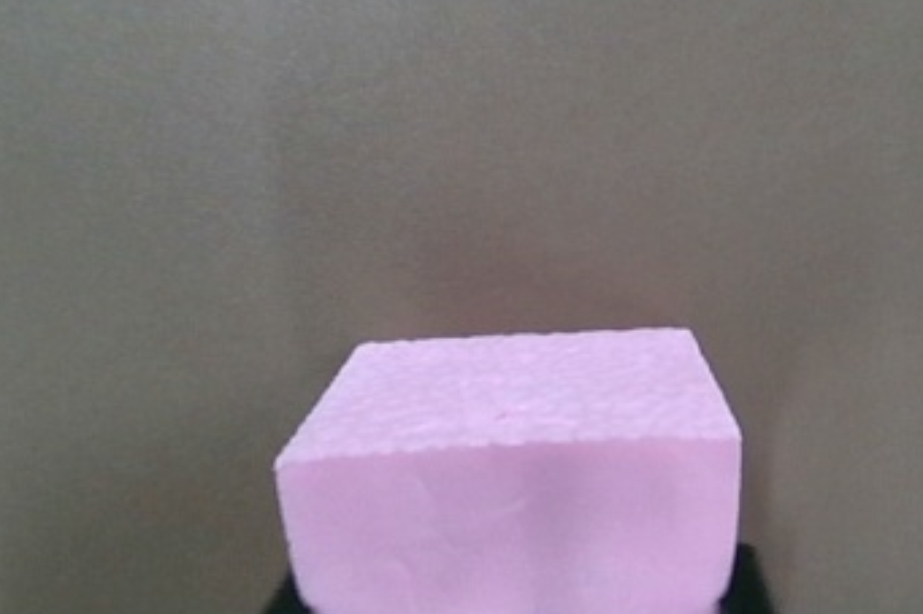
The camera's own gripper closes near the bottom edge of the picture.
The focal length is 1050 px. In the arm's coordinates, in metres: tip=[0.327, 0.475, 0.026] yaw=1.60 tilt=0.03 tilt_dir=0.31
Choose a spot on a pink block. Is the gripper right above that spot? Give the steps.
Pink block: at (510, 507)
Spot straight below the gripper: (527, 593)
Error right in the image: about 0.000 m
Error up in the image: about 0.028 m
Image right, in the arm's axes = (cos(yaw), sin(yaw)) = (cos(1.60), sin(1.60)) = (-0.029, 1.000)
Image up, in the arm's axes = (-sin(yaw), cos(yaw)) = (-1.000, -0.029)
Move = error right * image right + error up * image up = 0.000 * (-0.029, 1.000) + 0.028 * (-1.000, -0.029) = (-0.028, -0.001) m
New position = tip + move = (0.327, 0.475) + (-0.028, -0.001) = (0.299, 0.474) m
Length of the move = sqrt((-0.028)^2 + (-0.001)^2) = 0.028 m
Lined up (within 0.02 m)? 0.028 >= 0.02, so no
